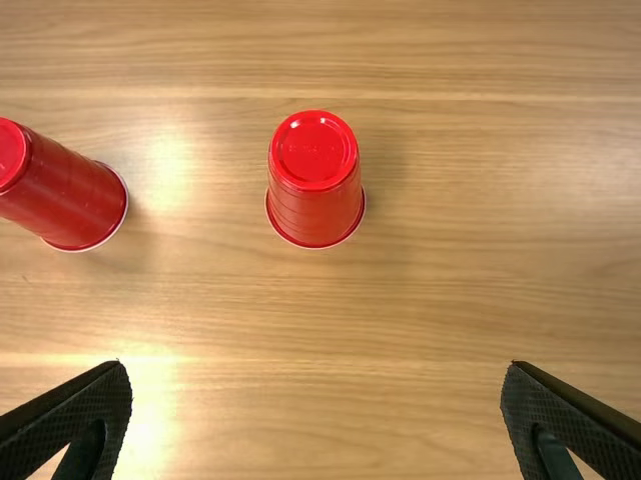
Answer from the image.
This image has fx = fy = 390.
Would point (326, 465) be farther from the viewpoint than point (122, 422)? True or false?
True.
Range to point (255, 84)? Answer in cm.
41.1 centimetres.
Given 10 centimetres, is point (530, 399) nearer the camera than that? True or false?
True.
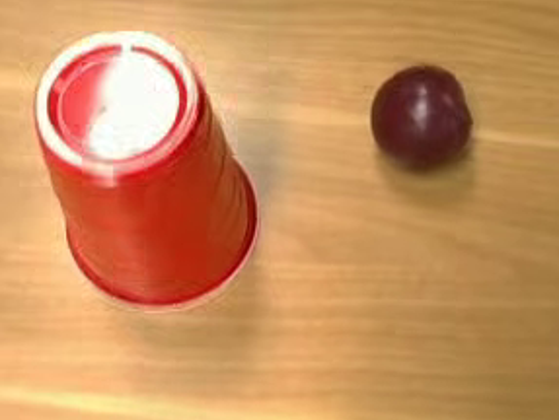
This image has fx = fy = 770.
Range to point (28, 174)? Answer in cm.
39.9 centimetres.
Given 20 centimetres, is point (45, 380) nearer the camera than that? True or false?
False.
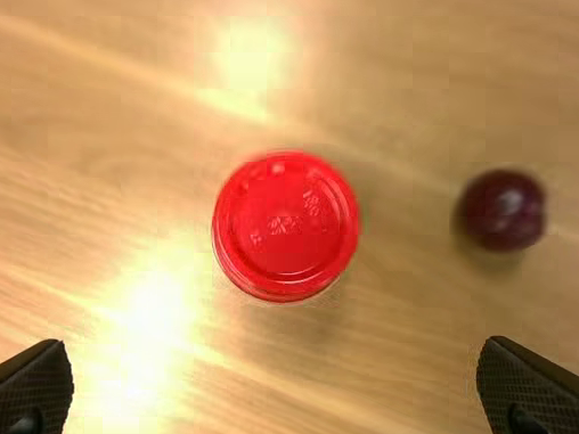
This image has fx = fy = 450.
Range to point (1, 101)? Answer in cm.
30.0 centimetres.
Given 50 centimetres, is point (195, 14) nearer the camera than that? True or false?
True.
